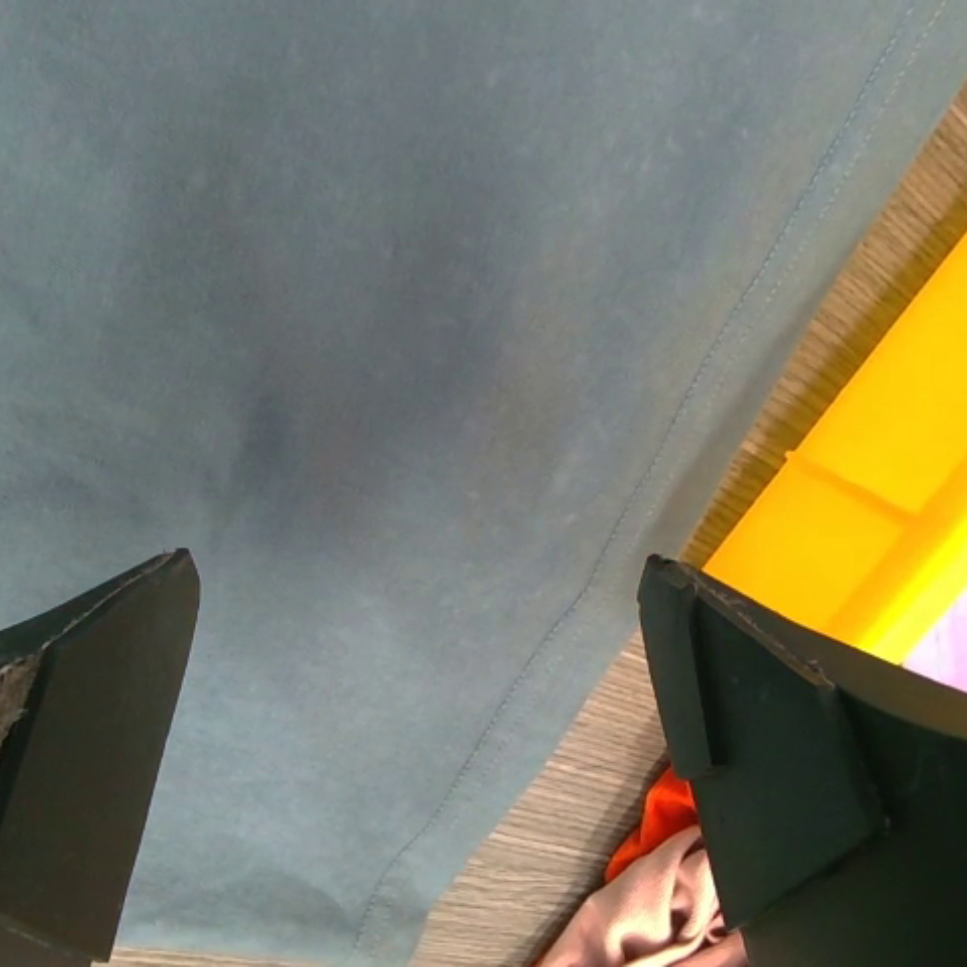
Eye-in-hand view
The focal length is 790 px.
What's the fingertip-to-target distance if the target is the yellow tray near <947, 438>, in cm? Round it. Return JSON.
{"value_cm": 11}
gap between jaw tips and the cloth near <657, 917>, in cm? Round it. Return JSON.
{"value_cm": 15}
